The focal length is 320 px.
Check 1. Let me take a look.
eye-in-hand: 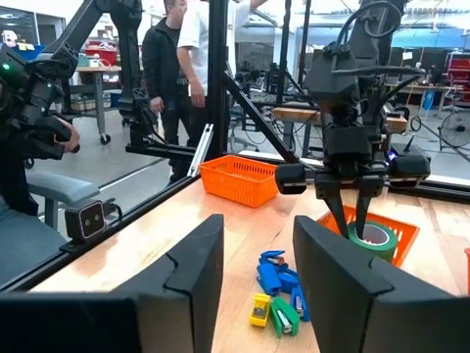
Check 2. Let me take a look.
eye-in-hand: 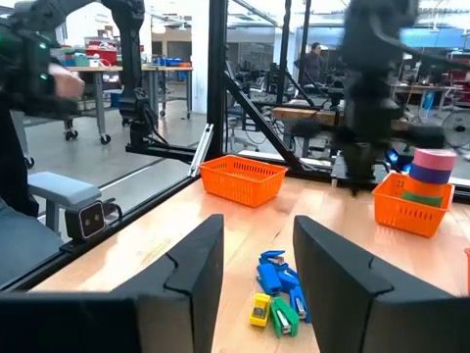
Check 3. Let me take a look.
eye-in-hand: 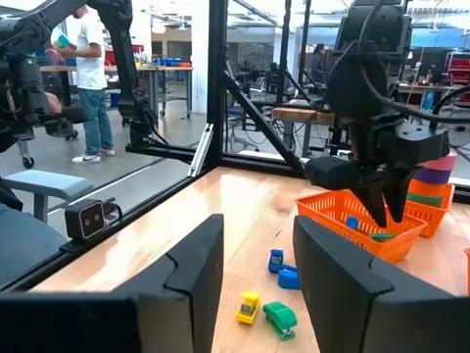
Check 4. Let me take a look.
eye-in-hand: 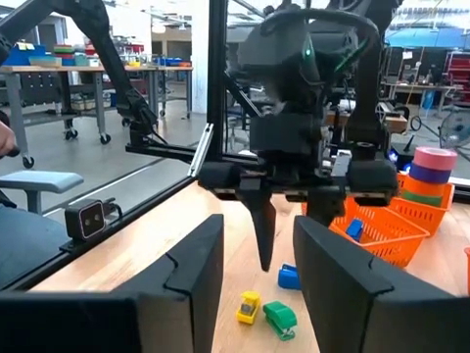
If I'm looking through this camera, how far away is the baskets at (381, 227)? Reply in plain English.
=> Looks like 0.48 m.
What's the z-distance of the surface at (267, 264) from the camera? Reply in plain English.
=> About 0.31 m.
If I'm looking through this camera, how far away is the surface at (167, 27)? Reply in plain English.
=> 4.24 m from the camera.
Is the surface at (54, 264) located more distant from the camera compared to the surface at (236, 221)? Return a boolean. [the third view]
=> false
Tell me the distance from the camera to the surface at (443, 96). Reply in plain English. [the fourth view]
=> 4.01 m from the camera.
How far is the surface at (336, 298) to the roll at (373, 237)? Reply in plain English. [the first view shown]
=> Straight line: 0.36 m.
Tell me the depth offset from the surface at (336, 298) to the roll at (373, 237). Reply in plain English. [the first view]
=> My estimate is 0.33 m.
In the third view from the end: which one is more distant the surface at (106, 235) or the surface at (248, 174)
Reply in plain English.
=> The farther one is the surface at (248, 174).
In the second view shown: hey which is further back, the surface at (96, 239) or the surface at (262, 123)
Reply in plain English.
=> Probably the surface at (262, 123).
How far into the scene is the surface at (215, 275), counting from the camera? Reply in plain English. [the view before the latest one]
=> It's roughly 0.08 m from the lens.
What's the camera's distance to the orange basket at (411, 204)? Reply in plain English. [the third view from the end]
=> 0.50 m, roughly.
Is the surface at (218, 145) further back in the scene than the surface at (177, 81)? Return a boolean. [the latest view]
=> false
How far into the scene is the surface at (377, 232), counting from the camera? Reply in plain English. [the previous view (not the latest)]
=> About 0.49 m.
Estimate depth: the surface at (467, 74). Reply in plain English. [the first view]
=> Around 3.73 m.
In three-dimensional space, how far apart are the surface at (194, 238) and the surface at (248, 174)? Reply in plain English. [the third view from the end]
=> Around 0.64 m.
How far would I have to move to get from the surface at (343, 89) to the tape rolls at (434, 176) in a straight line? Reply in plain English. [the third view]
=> Around 0.27 m, point to point.
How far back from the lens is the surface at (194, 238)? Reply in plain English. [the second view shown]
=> 0.08 m from the camera.
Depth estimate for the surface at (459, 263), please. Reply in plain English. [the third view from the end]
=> The surface at (459, 263) sits about 0.44 m away.
